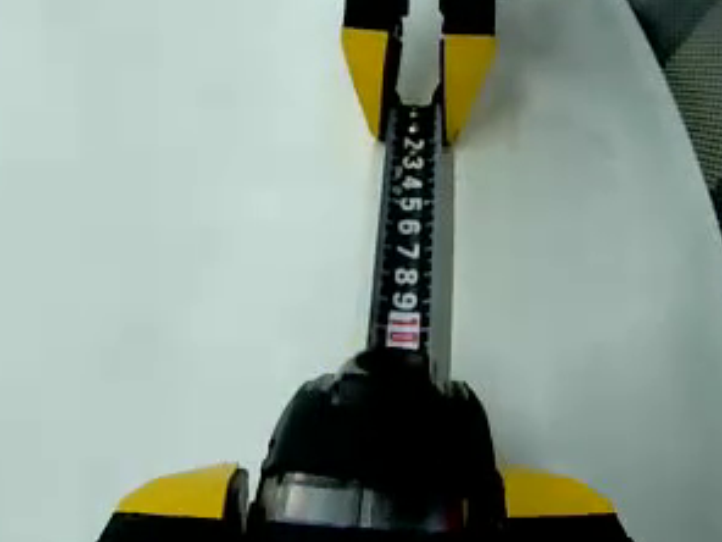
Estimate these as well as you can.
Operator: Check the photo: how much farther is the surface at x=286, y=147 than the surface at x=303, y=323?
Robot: 4.3 centimetres
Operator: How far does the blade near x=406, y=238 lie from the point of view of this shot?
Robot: 19.7 centimetres
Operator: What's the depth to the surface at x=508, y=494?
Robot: 9.5 centimetres
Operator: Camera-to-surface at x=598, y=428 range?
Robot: 15.7 centimetres
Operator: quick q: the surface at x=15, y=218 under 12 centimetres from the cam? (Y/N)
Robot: N
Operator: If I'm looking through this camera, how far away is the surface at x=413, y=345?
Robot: 17.7 centimetres
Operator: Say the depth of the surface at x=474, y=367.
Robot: 17.3 centimetres
